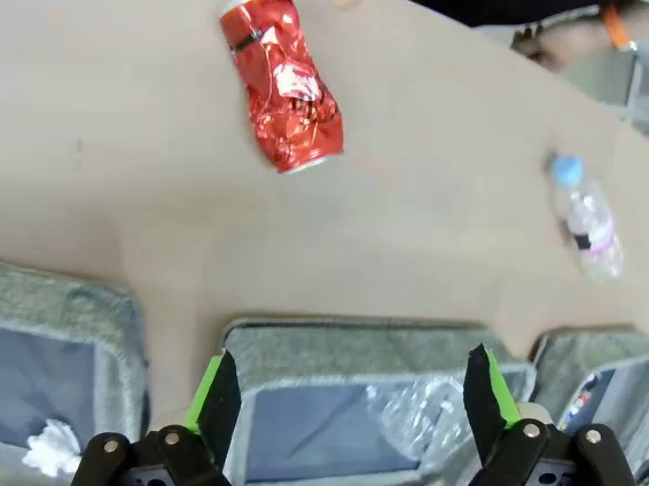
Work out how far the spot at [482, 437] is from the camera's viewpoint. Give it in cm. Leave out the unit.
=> 10.7
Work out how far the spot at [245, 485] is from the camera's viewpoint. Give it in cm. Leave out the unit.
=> 37.0
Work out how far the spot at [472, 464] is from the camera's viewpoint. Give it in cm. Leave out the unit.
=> 39.9
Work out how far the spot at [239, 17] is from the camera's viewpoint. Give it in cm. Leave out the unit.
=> 23.6
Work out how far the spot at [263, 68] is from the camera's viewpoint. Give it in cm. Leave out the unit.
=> 25.5
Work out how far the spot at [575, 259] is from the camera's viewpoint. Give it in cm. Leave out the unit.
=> 43.6
